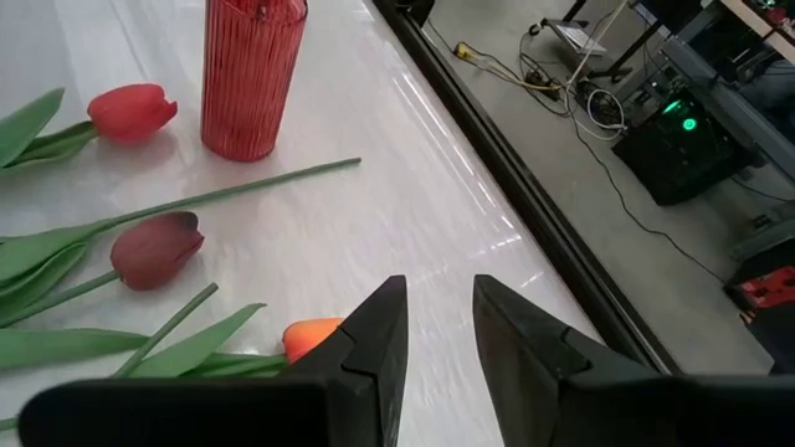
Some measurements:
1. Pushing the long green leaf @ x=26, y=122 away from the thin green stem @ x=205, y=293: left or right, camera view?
left
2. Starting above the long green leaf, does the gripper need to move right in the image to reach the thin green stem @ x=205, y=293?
yes
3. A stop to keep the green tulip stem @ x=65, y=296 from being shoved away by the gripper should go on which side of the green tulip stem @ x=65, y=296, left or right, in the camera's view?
left
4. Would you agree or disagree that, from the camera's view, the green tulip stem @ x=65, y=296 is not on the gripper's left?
disagree
